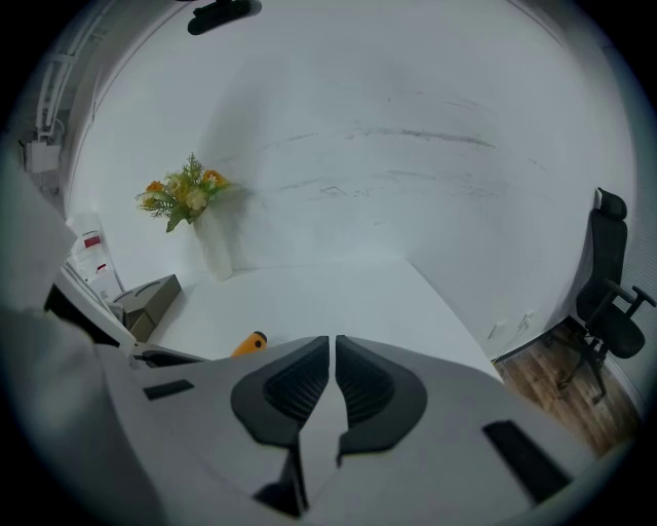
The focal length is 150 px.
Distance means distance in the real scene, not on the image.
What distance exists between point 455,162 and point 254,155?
1.580 feet

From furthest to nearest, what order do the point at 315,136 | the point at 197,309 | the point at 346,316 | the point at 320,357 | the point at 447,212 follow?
the point at 447,212 → the point at 315,136 → the point at 197,309 → the point at 346,316 → the point at 320,357

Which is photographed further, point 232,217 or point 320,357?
point 232,217

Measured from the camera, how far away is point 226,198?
0.348 m

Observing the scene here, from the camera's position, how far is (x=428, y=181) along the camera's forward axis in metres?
0.302

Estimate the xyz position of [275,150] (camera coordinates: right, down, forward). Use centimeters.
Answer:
(-12.9, -25.6, 30.0)

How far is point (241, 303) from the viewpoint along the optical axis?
0.902ft

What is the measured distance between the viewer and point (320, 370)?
0.089 m

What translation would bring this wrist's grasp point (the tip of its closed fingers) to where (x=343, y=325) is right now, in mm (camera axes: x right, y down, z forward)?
(23, 36, 102)

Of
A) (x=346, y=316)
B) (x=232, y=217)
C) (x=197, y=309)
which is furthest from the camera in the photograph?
(x=232, y=217)

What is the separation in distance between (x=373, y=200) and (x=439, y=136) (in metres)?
0.231

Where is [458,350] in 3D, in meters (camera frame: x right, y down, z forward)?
(0.145, 0.102, 0.134)

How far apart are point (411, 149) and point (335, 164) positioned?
17.6 cm

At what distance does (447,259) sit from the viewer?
36.9 centimetres

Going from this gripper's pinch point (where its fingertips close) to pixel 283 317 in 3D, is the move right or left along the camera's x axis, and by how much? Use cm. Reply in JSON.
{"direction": "left", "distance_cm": 7.0}

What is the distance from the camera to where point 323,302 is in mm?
260

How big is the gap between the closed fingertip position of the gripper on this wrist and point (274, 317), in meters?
0.158

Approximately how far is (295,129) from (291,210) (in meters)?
0.186

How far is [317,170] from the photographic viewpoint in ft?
1.031

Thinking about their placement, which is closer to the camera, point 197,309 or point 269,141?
point 197,309

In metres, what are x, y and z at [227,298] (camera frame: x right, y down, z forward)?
(-0.226, 0.078, 0.294)

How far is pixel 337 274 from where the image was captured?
1.121ft

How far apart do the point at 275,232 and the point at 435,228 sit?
0.405 metres

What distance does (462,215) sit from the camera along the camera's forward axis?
1.050 ft

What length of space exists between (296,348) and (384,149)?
38.4 centimetres

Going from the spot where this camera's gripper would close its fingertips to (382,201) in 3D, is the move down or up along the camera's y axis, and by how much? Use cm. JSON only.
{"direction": "up", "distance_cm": 19.1}

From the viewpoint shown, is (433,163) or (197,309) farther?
(433,163)
